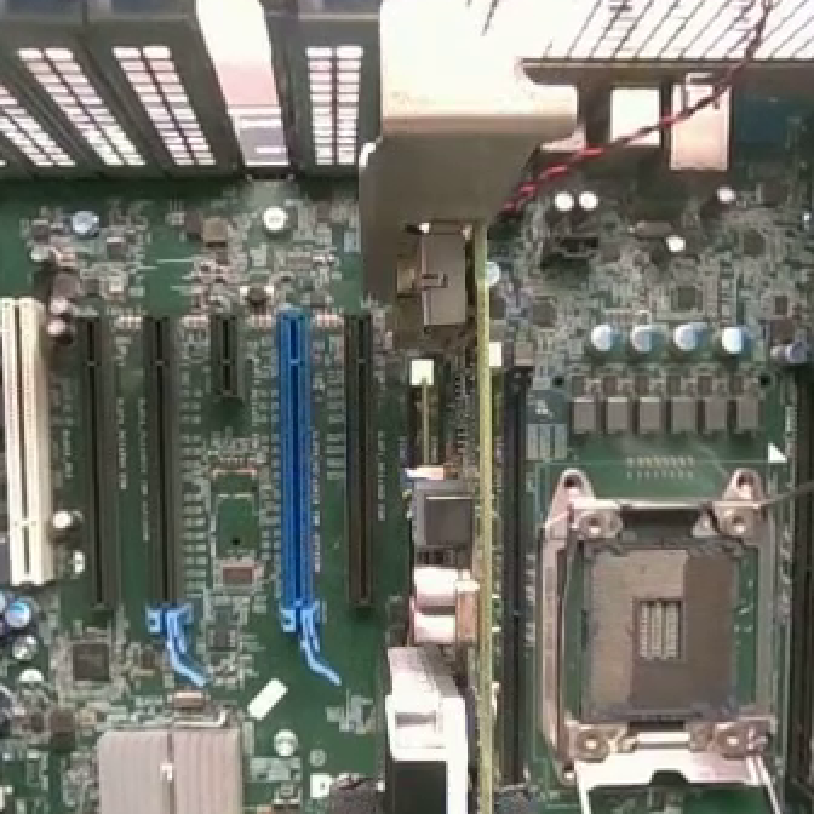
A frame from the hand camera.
(1) If this camera image were flipped horizontally twice, which side of the gpu would the processor socket be on: right or left?
Solution: Right.
(2) Would a depth camera at this viewpoint give the processor socket a greater depth reading than the gpu?
Solution: Yes.
(3) Seen by the camera, which item is not farther left, the gpu or the processor socket?
Solution: The processor socket.
(4) If a torch held at the camera lights two identical objects, which ends up lit more weakly, the gpu or the processor socket?
Solution: The processor socket.
